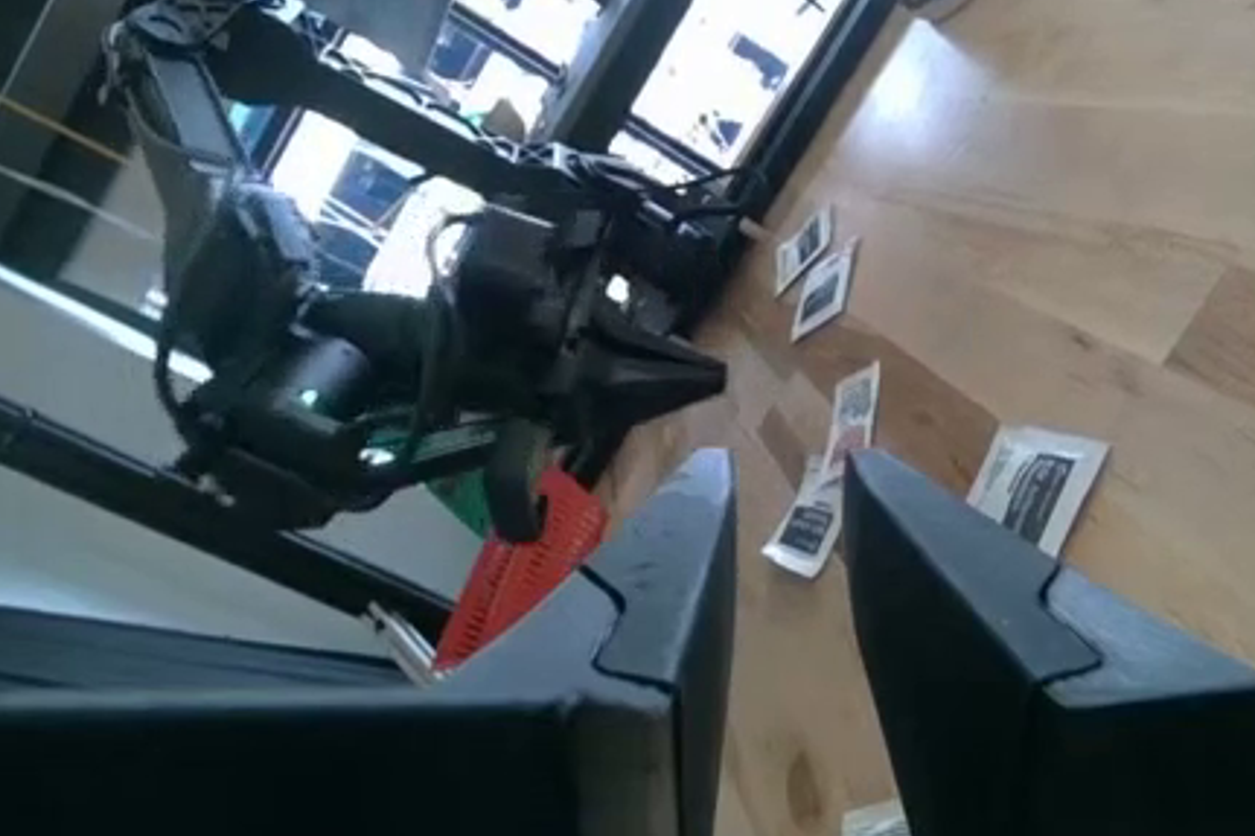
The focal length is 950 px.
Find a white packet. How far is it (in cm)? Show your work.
Pixel: (799, 543)
Edge pixels: (788, 569), (833, 478)
Size in the image = √((833 − 788)² + (569 − 478)²) = 102 px
Real size ≈ 4.6 cm
Distance from the camera = focal length × real size / size in the image = 950 × 4.6 / 102 = 42.8 cm
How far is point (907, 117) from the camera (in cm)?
58.2
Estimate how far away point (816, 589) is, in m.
0.403
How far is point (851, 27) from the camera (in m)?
0.730
